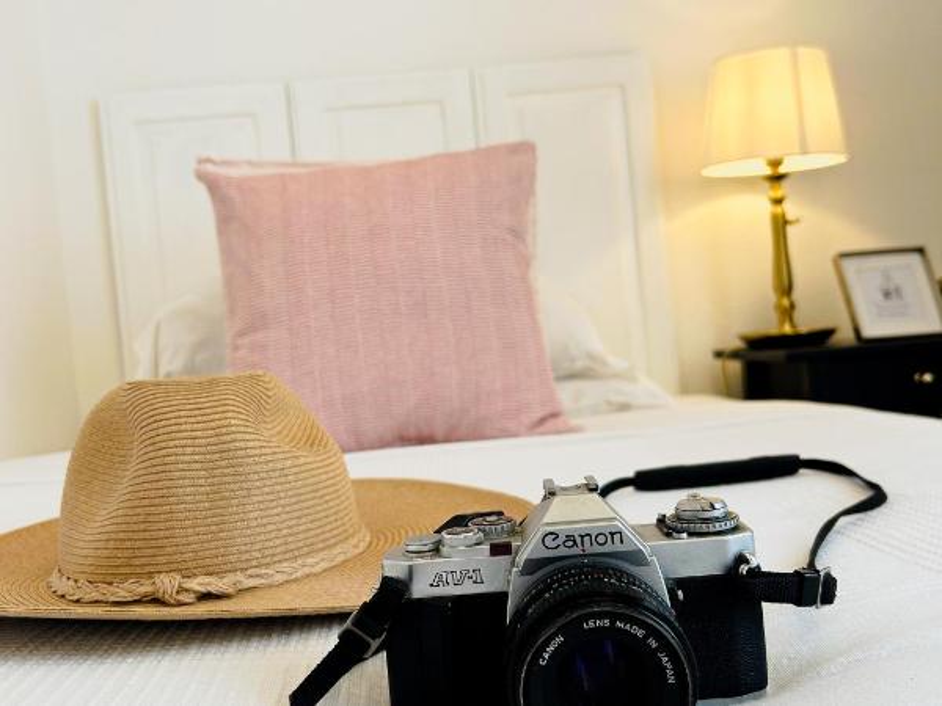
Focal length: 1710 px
How wide must the gripper open to fit around the table lamp seen at (771,148)?
A) 0.19m B) 0.10m
Answer: A)
Measure the table lamp seen at (771,148) for me, longest side.
A) 0.70m B) 0.41m
Answer: B)
How long is the white pillow seen at (562,333), as best you can tell?
A) 1.24m B) 0.68m
Answer: B)
